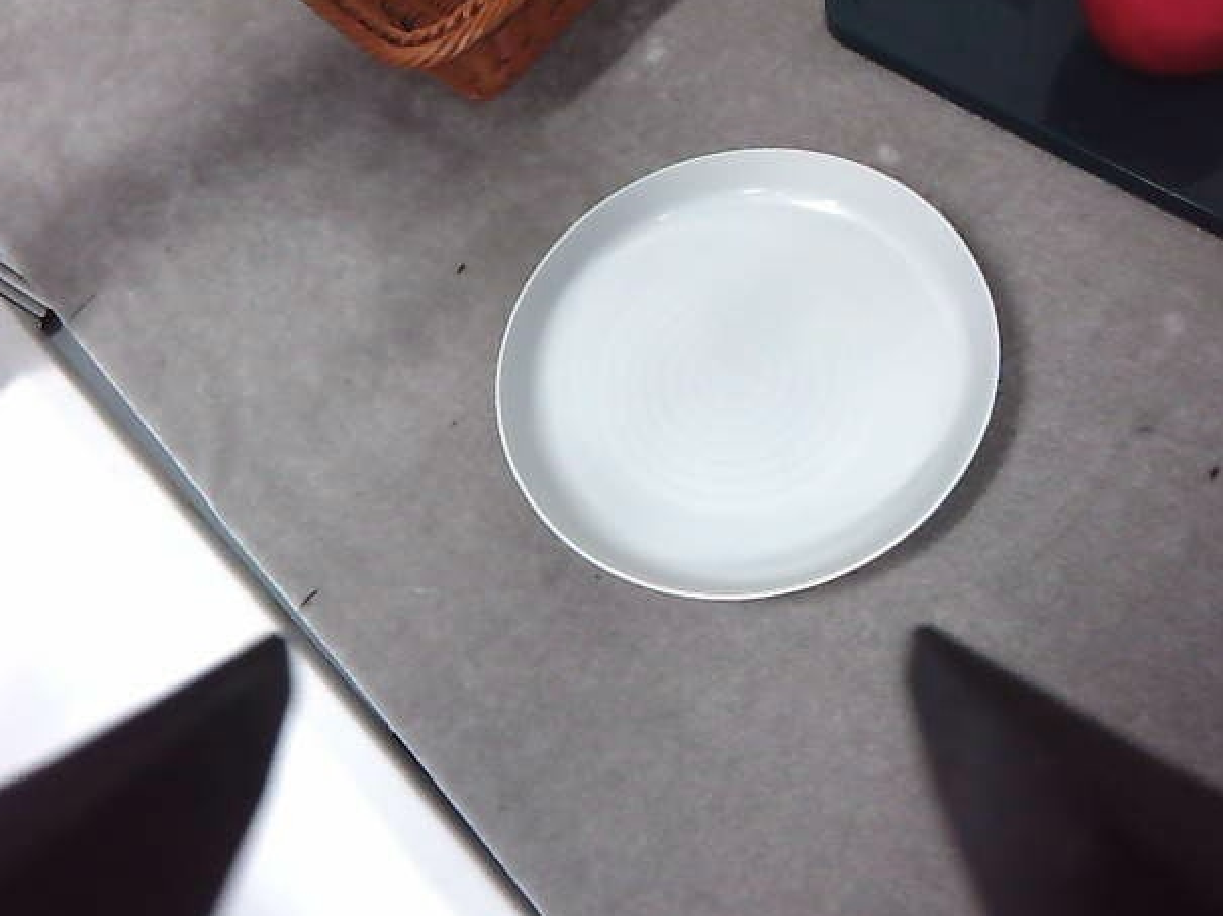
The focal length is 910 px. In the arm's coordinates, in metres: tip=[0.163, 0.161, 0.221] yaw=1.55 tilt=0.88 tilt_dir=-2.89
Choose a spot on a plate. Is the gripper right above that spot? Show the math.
Plate: at (748, 371)
Where the gripper would land: (789, 801)
Offset right in the image ≈ 0.000 m
Offset up in the image ≈ 0.153 m
Image right, in the arm's axes = (cos(yaw), sin(yaw)) = (cos(1.55), sin(1.55)) = (0.021, 1.000)
Image up, in the arm's axes = (-sin(yaw), cos(yaw)) = (-1.000, 0.021)
Move = offset right · image right + offset up · image up = 0.000 · (0.021, 1.000) + 0.153 · (-1.000, 0.021) = (-0.153, 0.003) m
Target = tip + move = (0.163, 0.161) + (-0.153, 0.003) = (0.010, 0.164) m
Length of the move = √((-0.153)² + 0.003²) = 0.153 m
Lined up (within 0.02 m)? 0.153 ≥ 0.02, so no
